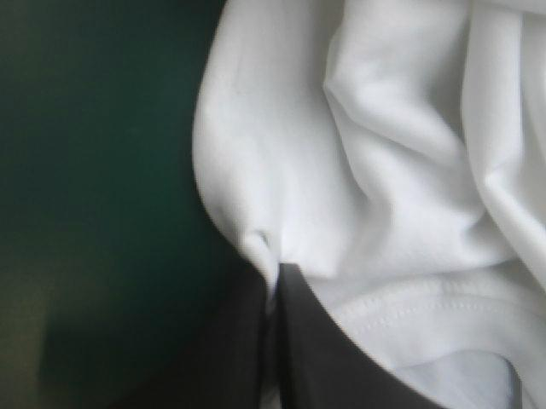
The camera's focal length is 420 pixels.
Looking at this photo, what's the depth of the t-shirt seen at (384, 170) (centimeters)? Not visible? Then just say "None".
12.1 cm

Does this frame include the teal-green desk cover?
Yes

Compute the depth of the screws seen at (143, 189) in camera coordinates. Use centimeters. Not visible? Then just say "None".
None

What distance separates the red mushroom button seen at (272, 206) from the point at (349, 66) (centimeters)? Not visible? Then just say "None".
None

